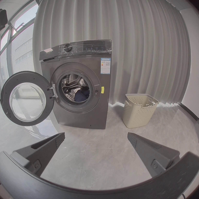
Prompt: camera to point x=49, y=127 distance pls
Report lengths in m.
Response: 0.68m

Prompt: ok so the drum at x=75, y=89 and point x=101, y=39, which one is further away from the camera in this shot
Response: the drum at x=75, y=89

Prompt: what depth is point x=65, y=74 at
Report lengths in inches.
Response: 18in

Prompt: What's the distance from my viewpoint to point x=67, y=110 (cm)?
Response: 62cm

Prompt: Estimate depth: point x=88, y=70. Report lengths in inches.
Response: 18in

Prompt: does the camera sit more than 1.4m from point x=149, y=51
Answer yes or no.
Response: no

